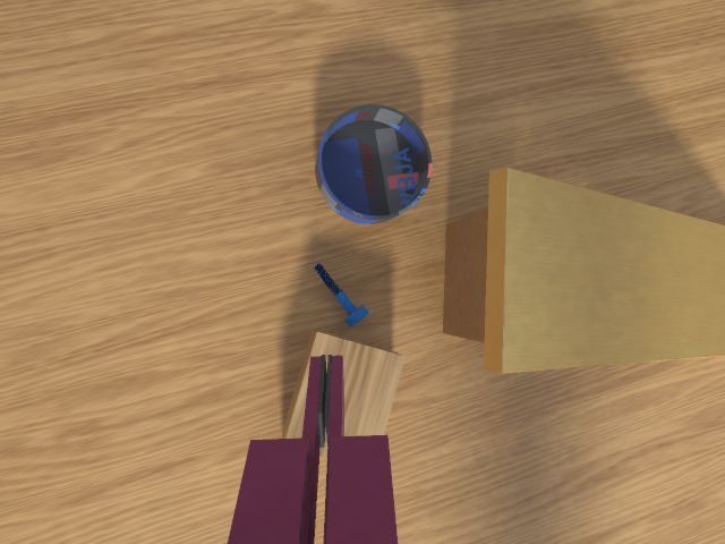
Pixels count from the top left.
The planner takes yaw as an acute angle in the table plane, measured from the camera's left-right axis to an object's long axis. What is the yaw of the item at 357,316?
Roughly 51 deg
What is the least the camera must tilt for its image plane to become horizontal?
Roughly 10 deg
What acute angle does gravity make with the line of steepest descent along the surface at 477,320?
Roughly 0 deg
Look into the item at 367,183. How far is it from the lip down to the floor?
Roughly 0.02 m
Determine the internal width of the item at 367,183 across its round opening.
Roughly 0.06 m
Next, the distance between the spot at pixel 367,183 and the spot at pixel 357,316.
Roughly 0.08 m
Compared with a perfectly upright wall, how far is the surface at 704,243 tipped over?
Roughly 64 deg
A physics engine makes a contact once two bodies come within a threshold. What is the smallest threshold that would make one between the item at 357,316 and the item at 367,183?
Roughly 0.03 m
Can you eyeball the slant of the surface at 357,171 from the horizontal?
Roughly 0 deg
